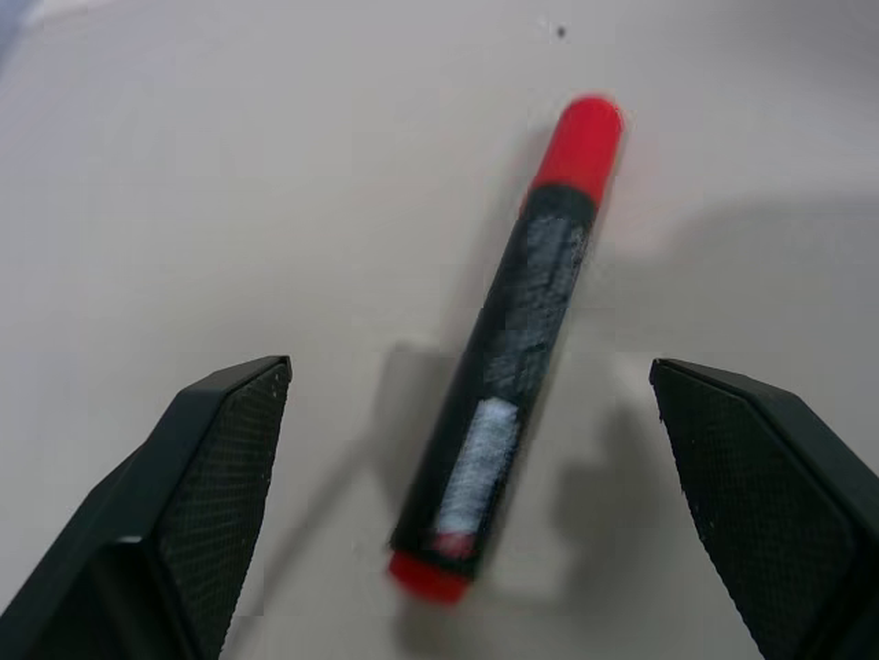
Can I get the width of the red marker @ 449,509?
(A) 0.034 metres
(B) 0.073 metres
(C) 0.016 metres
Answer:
(C)
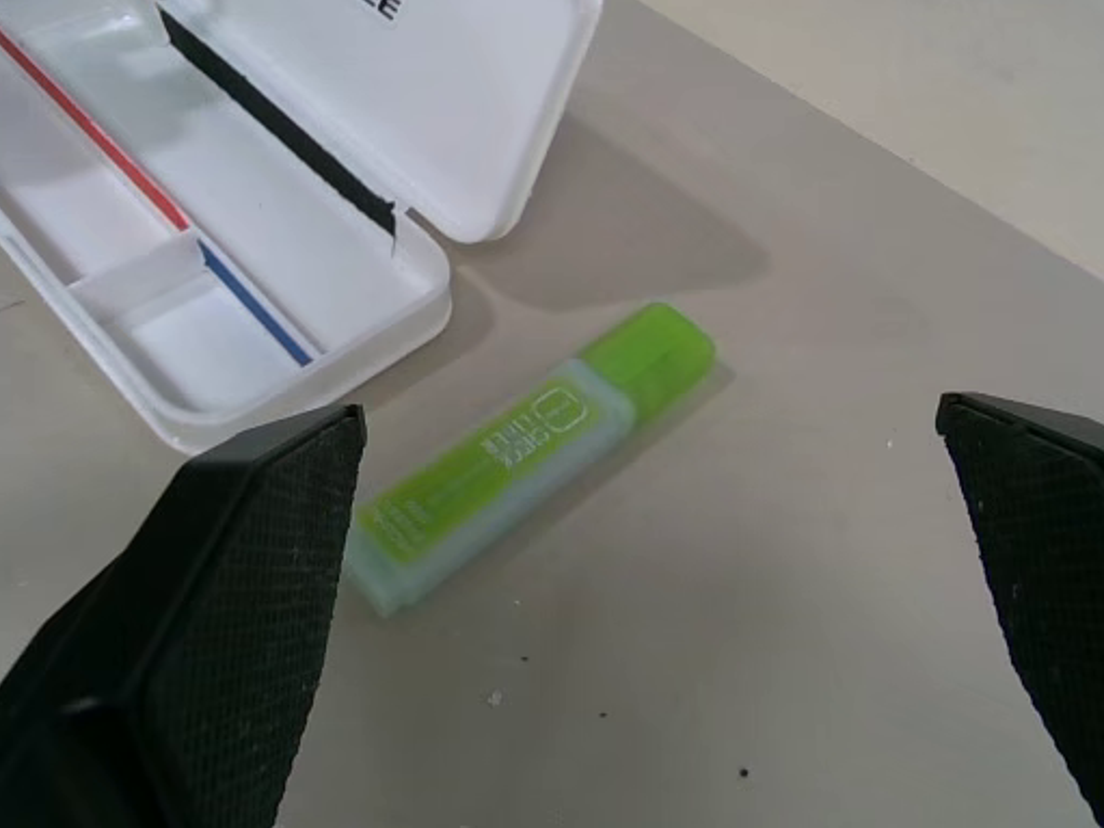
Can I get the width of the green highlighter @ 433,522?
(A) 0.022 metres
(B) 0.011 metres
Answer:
(A)
